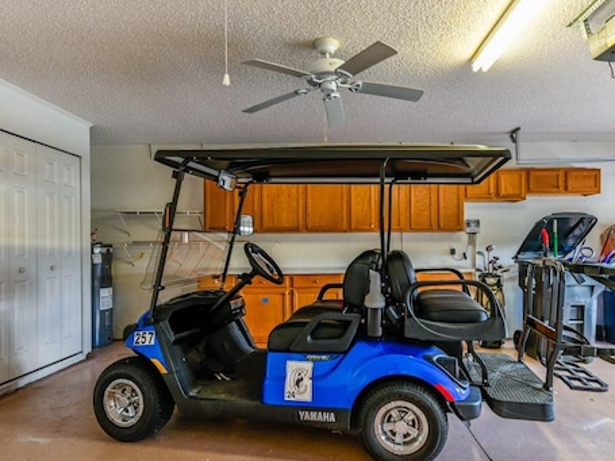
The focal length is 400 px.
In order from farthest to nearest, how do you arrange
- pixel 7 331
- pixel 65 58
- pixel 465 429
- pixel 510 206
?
1. pixel 510 206
2. pixel 7 331
3. pixel 65 58
4. pixel 465 429

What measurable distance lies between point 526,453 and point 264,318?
11.3 feet

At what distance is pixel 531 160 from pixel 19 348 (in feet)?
20.5

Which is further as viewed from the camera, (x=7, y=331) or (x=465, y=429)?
(x=7, y=331)

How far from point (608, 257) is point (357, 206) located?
346 centimetres

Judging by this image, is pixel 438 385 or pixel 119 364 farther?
pixel 119 364

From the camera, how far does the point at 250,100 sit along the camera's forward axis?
157 inches

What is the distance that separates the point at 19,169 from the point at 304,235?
3.25 metres

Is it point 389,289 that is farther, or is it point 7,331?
point 7,331

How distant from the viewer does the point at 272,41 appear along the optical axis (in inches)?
110

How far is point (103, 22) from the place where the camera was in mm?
2686

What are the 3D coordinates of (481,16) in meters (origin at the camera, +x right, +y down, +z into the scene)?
(1.10, -1.34, 2.35)

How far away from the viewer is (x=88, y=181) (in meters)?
5.00

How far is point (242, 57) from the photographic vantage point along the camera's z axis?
3095mm

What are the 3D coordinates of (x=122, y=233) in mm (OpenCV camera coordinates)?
(-2587, 31, 6043)

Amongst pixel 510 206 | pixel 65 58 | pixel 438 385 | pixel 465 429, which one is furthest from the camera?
pixel 510 206

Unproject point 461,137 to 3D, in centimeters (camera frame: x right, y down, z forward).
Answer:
(216, -130, 529)

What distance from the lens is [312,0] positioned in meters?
2.31

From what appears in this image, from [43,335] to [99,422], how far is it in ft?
6.30

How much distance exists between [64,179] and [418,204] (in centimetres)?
420

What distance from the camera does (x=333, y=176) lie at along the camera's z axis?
315 cm

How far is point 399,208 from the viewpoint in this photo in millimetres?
5363

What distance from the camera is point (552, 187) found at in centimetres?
506
